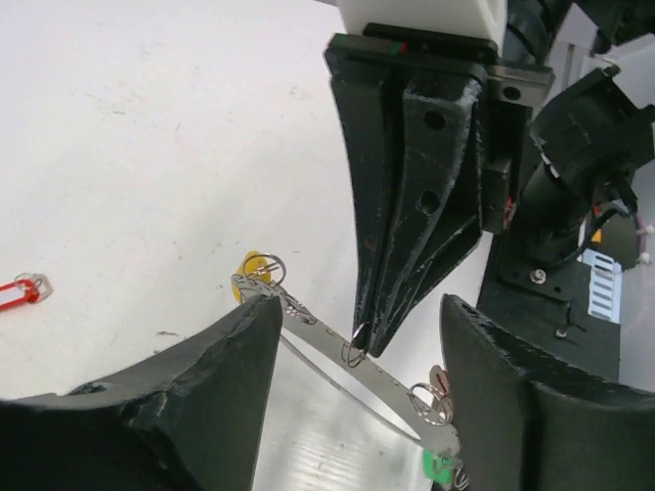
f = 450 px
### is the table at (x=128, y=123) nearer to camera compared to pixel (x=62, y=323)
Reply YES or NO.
NO

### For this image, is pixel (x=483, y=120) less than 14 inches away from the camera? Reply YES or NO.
YES

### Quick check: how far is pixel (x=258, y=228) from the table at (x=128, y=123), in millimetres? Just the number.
196

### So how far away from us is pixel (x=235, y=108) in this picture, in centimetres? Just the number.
49.5

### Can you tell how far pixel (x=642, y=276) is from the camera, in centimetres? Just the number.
40.1

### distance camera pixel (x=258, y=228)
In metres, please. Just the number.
0.417

